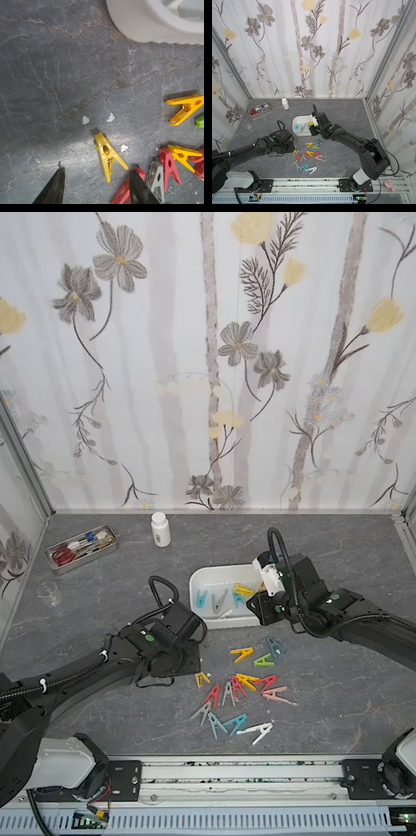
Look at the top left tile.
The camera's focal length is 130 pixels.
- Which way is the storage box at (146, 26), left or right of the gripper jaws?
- Right
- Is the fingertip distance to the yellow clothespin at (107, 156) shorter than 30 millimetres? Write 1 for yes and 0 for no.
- 0
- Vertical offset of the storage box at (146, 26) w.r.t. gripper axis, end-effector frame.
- Up by 94 millimetres
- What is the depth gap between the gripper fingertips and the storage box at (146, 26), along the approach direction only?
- 46 millimetres
